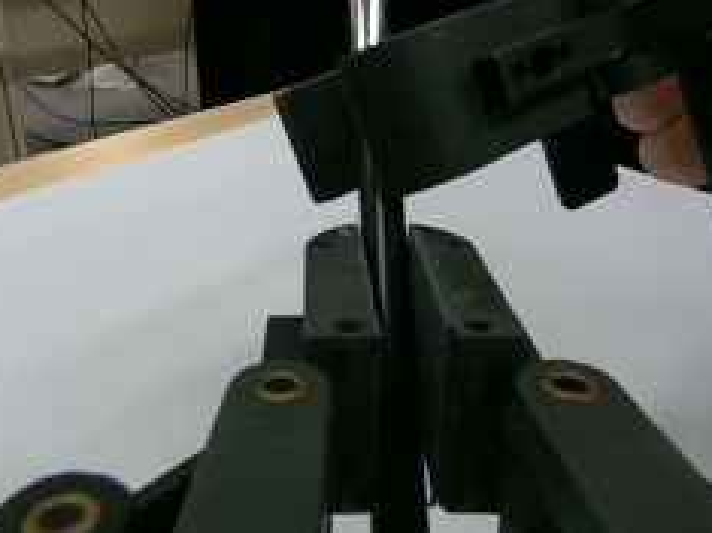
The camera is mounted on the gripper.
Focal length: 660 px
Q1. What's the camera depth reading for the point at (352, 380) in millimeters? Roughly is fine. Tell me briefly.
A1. Roughly 77 millimetres from the viewpoint.

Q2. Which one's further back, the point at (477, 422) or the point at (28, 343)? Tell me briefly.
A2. I think the point at (28, 343).

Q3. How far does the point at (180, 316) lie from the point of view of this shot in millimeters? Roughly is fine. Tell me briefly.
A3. Around 347 millimetres.

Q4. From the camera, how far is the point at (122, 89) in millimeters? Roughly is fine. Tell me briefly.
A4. That's 1933 millimetres.

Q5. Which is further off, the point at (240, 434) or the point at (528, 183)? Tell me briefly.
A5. the point at (528, 183)

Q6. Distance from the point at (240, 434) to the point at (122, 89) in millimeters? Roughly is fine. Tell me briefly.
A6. The distance is about 2069 millimetres.

